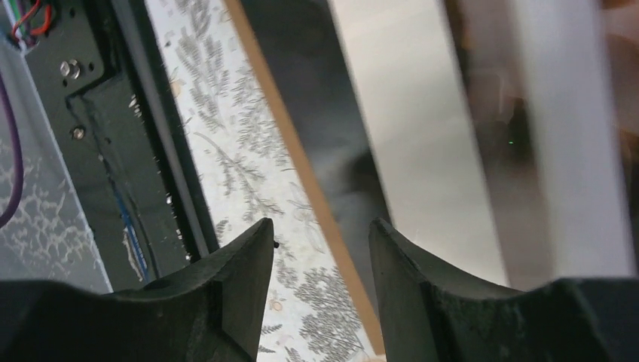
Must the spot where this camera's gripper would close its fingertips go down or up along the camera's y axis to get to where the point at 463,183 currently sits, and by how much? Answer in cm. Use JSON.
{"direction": "up", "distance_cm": 1.9}

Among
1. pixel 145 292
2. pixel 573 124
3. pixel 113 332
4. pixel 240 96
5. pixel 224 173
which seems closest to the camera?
pixel 113 332

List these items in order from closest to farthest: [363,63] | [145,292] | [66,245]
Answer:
[145,292]
[363,63]
[66,245]

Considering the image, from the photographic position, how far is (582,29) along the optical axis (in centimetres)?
13.3

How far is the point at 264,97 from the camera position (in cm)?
20.4

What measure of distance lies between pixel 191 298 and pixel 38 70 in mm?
343

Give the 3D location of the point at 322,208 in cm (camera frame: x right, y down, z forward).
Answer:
(0.0, 1.5, 20.4)

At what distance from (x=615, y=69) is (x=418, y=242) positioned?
116 mm

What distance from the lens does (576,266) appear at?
15.4cm

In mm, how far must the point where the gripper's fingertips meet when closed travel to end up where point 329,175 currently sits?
53

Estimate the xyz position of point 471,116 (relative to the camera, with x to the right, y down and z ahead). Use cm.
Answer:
(7.2, -3.3, 15.8)

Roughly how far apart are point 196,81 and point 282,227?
0.383 feet

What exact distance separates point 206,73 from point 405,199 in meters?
0.154

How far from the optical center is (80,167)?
29.6 cm

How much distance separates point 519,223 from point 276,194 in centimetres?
14.1

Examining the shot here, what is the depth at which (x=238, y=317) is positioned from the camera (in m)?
0.089

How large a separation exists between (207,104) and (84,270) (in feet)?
0.825

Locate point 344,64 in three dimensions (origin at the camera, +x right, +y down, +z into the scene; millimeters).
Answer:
(12, -65, 176)

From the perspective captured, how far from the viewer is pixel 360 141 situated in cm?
18.3

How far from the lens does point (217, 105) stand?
0.220 m

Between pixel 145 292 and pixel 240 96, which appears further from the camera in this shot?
pixel 240 96

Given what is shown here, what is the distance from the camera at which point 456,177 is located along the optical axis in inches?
6.58

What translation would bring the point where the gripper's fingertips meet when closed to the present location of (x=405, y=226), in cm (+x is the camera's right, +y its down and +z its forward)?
(4.8, 0.5, 3.5)

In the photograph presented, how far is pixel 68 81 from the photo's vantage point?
0.270 m

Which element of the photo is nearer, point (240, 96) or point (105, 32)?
point (240, 96)

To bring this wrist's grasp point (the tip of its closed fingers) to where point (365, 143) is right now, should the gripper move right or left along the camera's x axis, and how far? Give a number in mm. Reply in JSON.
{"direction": "right", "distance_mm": 25}

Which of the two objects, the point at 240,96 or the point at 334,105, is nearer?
the point at 334,105
